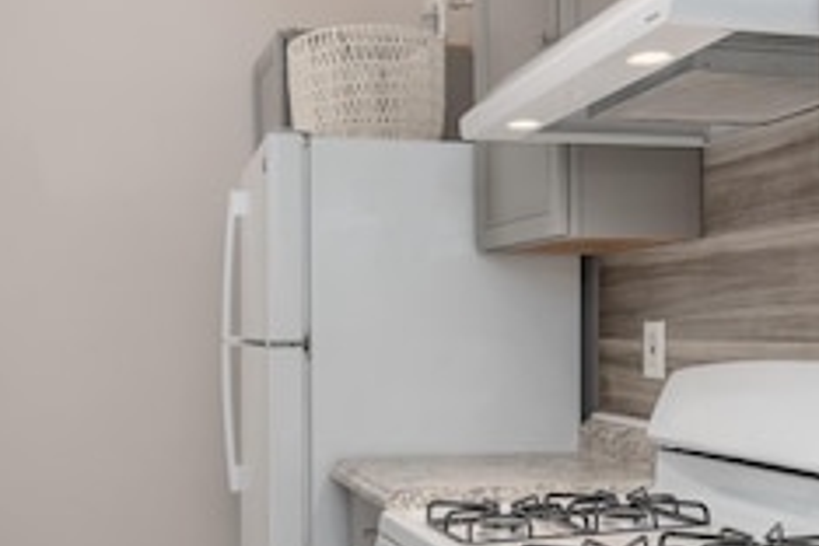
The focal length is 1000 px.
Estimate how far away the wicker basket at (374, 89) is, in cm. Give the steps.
Edges: (286, 82), (444, 82)
Actual span ≈ 38.5 cm
Apparent span = 444 - 286 = 158 px
Depth = focal length * actual span / apparent span = 1000 * 38.5 / 158 = 243.7 cm
